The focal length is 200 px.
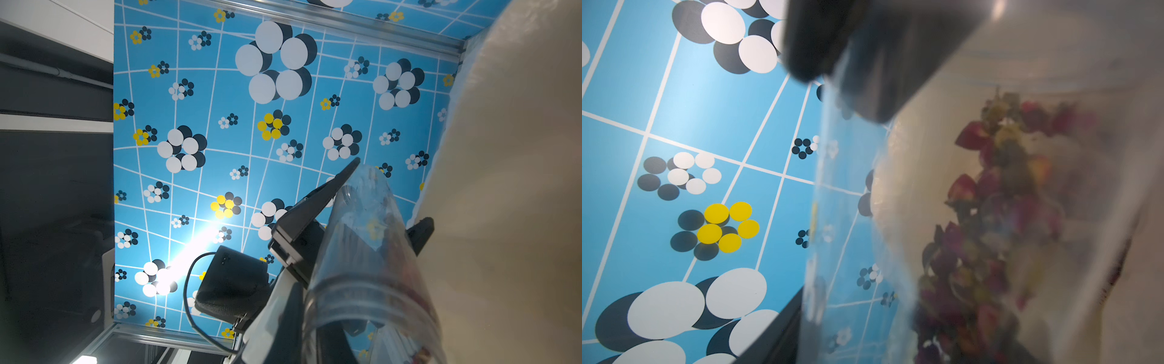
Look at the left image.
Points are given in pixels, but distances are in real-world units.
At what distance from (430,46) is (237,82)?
548 mm

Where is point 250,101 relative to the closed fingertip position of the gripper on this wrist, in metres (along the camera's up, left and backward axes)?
(0.263, 0.152, -0.503)

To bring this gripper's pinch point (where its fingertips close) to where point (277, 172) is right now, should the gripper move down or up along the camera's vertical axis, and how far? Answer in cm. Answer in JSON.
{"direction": "up", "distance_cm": 6.8}

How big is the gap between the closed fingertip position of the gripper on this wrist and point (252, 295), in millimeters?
143

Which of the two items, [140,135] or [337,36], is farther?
[140,135]

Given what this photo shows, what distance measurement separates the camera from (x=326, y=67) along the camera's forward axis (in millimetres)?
577

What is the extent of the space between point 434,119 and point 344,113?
263 mm

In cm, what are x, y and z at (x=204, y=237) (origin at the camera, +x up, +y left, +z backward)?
(-18.9, 33.4, -69.5)

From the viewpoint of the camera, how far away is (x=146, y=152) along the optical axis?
2.084 feet

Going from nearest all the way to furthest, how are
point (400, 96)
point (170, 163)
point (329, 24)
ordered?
point (329, 24)
point (400, 96)
point (170, 163)

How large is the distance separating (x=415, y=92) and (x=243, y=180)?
1.864ft

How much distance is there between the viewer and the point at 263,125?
61.1 centimetres

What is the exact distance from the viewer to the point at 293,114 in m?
0.604

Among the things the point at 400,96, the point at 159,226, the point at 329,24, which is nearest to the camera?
the point at 329,24

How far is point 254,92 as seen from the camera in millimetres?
593

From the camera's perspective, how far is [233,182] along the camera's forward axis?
65.1 centimetres

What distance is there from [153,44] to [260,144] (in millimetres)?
388

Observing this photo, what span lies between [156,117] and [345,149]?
0.579 meters

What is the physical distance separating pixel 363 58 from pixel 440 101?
255mm

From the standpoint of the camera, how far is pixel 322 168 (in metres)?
0.636

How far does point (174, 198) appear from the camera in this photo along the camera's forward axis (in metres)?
0.667

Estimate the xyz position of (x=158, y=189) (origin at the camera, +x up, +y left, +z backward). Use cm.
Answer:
(-3.6, 47.0, -66.2)

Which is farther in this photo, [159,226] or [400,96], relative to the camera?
[159,226]

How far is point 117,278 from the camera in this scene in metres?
0.734

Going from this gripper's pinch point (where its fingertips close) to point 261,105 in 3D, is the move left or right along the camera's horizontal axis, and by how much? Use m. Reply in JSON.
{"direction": "left", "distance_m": 0.122}

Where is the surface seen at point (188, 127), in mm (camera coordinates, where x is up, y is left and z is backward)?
(146, 346, -617)
